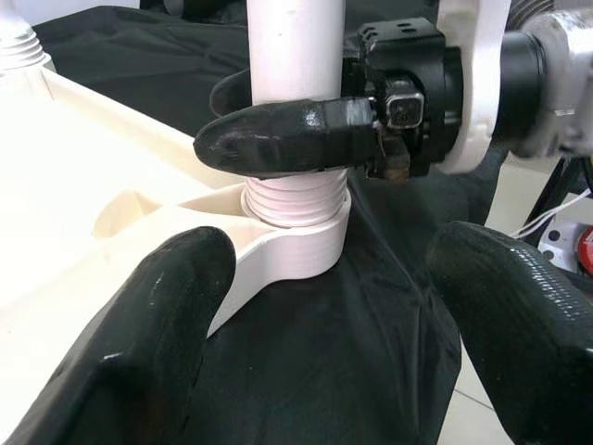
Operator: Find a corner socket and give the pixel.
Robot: <296, 245>
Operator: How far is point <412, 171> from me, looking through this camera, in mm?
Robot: 158 mm
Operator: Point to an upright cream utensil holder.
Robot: The camera can't see the upright cream utensil holder from here.
